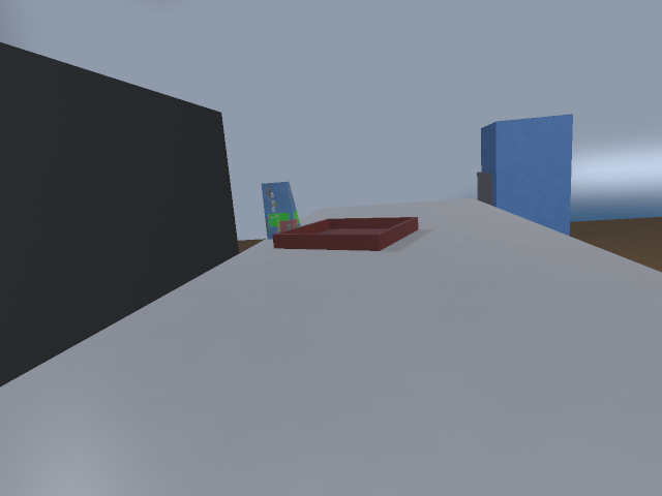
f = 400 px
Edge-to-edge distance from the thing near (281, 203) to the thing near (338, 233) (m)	0.023 m
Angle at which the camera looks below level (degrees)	11 degrees
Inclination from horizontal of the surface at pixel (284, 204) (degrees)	90 degrees
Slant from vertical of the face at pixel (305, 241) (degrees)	0 degrees
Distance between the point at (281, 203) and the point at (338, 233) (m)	0.128 m
